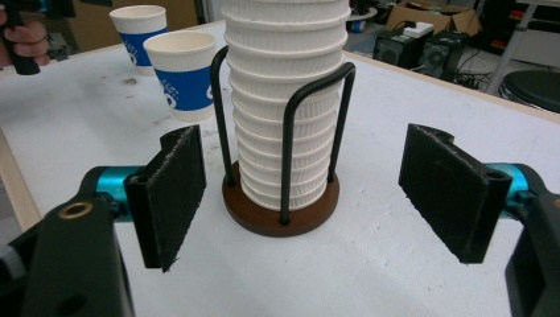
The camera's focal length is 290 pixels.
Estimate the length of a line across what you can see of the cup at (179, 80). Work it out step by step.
Physical size ≈ 10.9 cm
Edges: (179, 31), (179, 119)
Size in pixels = 119 − 31 = 88 px
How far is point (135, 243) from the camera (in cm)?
22.6
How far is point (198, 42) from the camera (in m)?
0.353
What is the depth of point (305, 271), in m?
0.209
